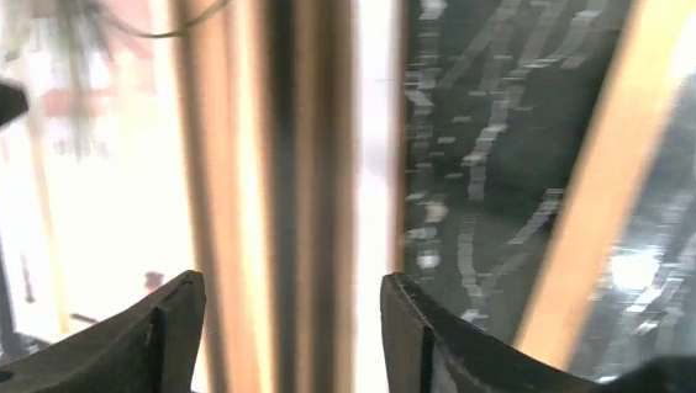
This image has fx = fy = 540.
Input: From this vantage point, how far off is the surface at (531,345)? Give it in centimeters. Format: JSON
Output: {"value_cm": 22.1}
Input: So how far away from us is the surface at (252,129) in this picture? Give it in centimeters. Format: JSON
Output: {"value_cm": 25.6}
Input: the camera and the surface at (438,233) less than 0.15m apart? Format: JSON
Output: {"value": false}
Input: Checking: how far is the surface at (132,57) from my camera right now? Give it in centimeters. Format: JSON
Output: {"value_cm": 27.9}
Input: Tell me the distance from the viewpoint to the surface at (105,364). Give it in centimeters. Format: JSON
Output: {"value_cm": 7.9}
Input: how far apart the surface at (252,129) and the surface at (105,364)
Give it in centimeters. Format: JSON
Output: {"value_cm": 18.7}
